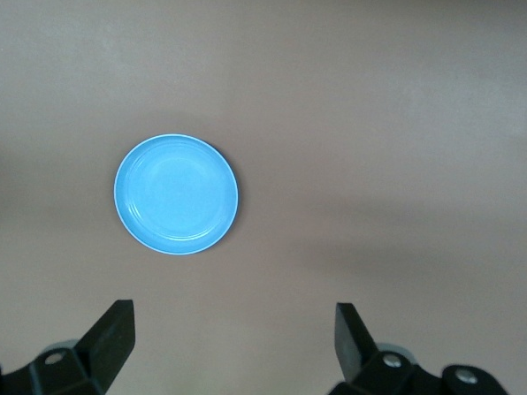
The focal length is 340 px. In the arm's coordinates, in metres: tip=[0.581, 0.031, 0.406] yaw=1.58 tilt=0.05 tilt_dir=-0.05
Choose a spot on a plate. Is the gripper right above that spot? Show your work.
Plate: at (176, 192)
Going straight down, the gripper lands at: (251, 179)
Gap right in the picture ≈ -0.123 m
Gap up in the picture ≈ -0.019 m
Picture right, in the arm's axes = (cos(yaw), sin(yaw)) = (cos(1.58), sin(1.58)) = (-0.009, 1.000)
Picture up, in the arm's axes = (-sin(yaw), cos(yaw)) = (-1.000, -0.009)
Move = gap right × picture right + gap up × picture up = -0.123 × (-0.009, 1.000) + (-0.019) × (-1.000, -0.009) = (0.020, -0.123) m
Goal = tip + move = (0.581, 0.031) + (0.020, -0.123) = (0.601, -0.092) m
Length of the move = √(0.020² + (-0.123)²) = 0.125 m
Lined up (within 0.02 m)? 0.125 ≥ 0.02, so no
